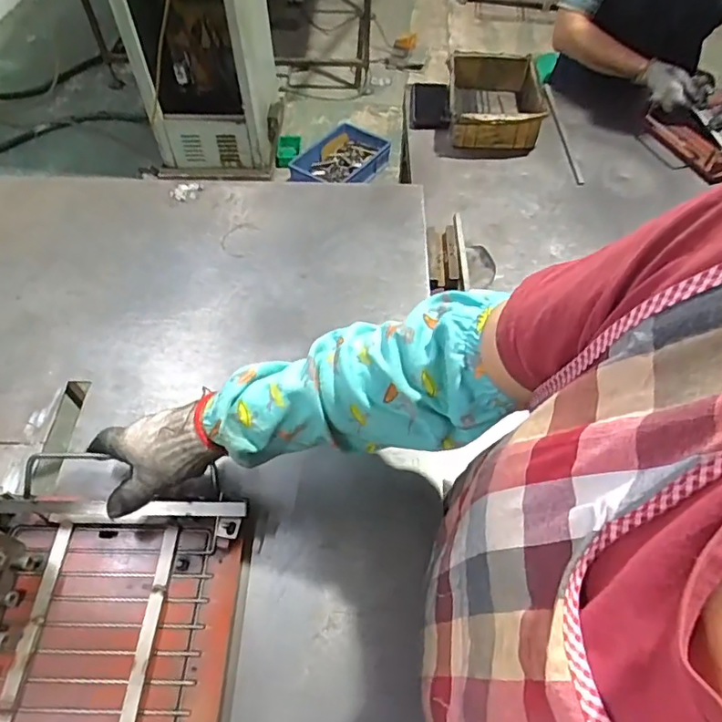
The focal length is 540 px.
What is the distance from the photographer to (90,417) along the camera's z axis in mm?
578

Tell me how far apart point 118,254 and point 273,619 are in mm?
506

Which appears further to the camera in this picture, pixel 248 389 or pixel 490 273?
pixel 490 273

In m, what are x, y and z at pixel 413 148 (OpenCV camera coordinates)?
(0.106, -0.431, 1.103)

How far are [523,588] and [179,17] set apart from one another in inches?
81.98

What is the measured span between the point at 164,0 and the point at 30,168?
982 mm

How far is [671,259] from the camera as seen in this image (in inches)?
9.75

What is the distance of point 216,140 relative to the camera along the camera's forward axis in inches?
76.18

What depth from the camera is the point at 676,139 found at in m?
1.07

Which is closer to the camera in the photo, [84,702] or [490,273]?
[84,702]

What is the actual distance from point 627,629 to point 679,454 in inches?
2.74

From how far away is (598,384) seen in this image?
0.856 ft

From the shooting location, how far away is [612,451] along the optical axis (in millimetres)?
232

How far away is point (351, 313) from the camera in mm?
660

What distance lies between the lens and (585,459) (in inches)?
9.53

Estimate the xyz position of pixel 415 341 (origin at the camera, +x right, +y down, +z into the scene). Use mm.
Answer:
(41, -15, 408)

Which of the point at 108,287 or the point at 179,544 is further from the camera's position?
the point at 108,287

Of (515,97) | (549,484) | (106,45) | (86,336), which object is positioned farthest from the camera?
(106,45)

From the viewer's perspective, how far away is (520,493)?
0.27 m

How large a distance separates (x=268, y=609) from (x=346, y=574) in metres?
0.07

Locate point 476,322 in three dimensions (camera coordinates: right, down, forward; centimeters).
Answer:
(8.2, -2.8, 38.9)

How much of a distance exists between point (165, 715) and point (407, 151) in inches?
39.67

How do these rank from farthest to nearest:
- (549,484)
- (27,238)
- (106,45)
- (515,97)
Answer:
(106,45) → (515,97) → (27,238) → (549,484)
